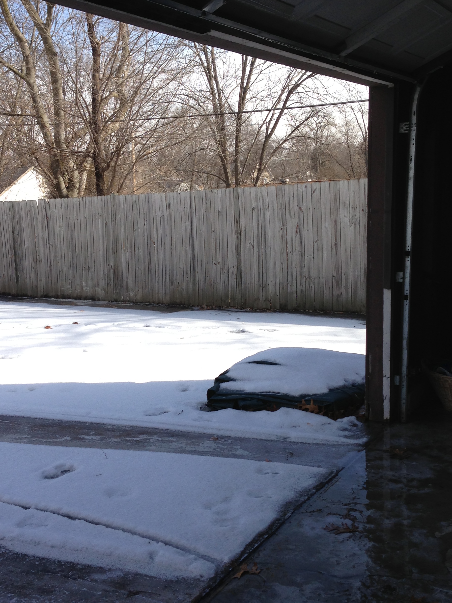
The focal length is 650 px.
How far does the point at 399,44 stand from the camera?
12.7 feet

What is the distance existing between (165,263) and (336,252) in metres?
3.12

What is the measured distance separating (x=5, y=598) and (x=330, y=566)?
4.19 feet

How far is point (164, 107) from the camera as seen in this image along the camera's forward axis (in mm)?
15868

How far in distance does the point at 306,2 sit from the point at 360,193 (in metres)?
6.33

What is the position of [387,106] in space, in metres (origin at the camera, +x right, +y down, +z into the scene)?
(1.08, -1.31, 4.37)

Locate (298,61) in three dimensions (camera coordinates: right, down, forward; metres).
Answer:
(0.39, -1.30, 3.53)

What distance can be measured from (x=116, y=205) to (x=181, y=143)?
224 inches

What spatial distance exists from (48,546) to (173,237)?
8418 mm

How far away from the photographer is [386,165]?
440 cm

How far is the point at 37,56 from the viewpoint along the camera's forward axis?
616 inches

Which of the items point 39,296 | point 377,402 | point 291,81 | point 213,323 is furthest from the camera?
point 291,81

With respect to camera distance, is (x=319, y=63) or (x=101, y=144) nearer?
(x=319, y=63)

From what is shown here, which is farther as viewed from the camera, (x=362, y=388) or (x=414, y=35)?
(x=362, y=388)

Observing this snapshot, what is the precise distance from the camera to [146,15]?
2557mm

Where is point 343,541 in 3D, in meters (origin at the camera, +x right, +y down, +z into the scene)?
(0.51, 1.05, 2.83)

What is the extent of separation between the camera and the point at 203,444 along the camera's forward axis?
415 cm

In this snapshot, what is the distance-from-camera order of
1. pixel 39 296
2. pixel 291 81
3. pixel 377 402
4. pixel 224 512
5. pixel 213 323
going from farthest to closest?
pixel 291 81
pixel 39 296
pixel 213 323
pixel 377 402
pixel 224 512

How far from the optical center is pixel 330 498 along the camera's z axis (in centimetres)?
329

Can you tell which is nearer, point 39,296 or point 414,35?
point 414,35

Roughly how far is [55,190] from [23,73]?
9.42ft

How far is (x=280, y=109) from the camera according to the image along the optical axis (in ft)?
55.1

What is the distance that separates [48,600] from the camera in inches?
95.8
